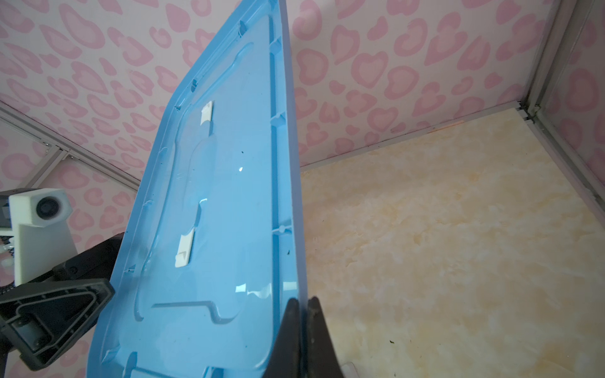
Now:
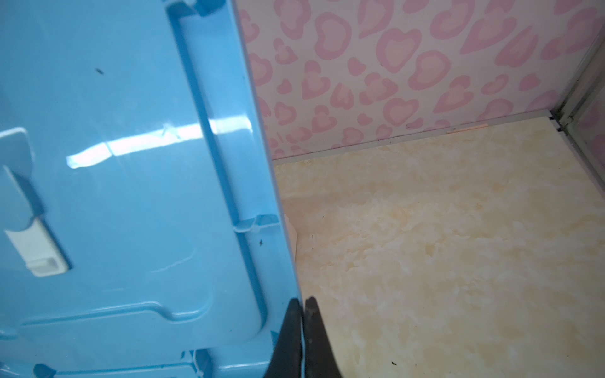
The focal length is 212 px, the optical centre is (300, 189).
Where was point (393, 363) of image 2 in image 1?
[391, 341]
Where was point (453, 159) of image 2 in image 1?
[434, 156]
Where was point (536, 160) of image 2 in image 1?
[506, 148]
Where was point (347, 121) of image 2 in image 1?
[337, 132]
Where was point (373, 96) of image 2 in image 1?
[356, 109]
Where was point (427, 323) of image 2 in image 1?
[418, 304]
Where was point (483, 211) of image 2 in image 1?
[462, 200]
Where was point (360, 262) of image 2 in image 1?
[358, 257]
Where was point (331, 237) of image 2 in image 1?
[331, 237]
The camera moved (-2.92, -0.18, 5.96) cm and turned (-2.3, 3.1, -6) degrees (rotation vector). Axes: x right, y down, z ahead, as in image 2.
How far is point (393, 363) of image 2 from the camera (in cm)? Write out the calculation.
Same point in image 1: (391, 341)
Lens distortion: small, but non-square pixels can throw off triangulation
Depth: about 31.2 cm
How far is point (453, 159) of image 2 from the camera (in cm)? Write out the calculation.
Same point in image 1: (434, 156)
Lens distortion: small
Corrected for the turn = (434, 156) rotated by (2.3, -3.1, 6) degrees = (422, 162)
Parallax in x = 422 - 453 = -31 px
Pixels from centre = 422 - 300 = 122 px
Depth = (focal length * move right - pixels from centre * move ahead) / parallax = (212 * (-2.92) - 122 * 5.96) / (-31) = (-619.04 - 727.12) / (-31) = -1346.16 / (-31) = 43.4 cm
